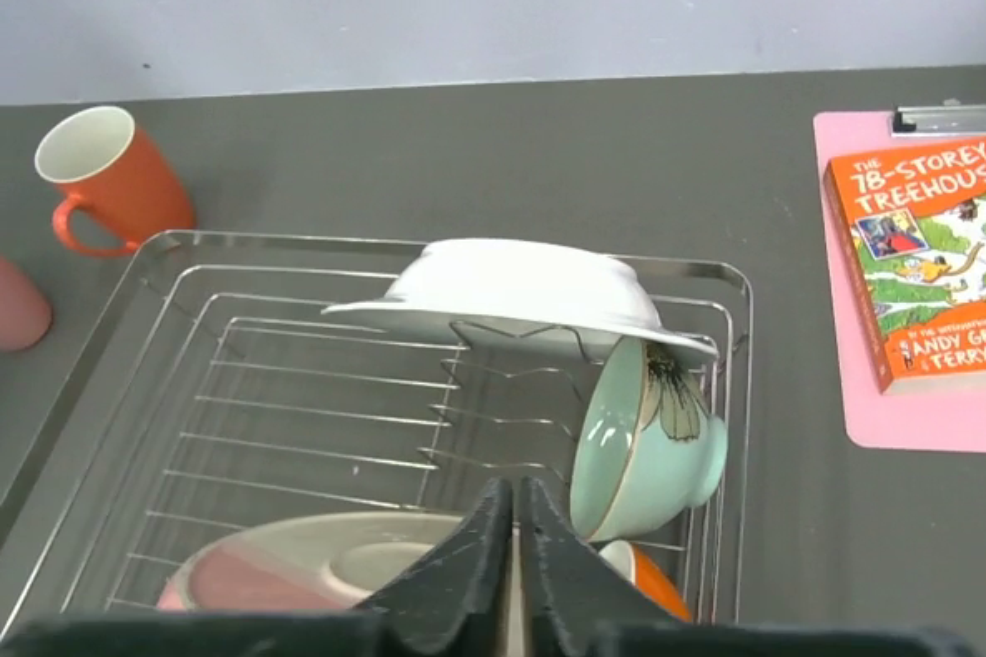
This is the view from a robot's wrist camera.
To move the book farther from the frame's centre, would a left or right pan of the camera help?

Left.

Suppose the image is cut down the middle and the two halves trade places. Would the book then sit in the right-hand half?

No.

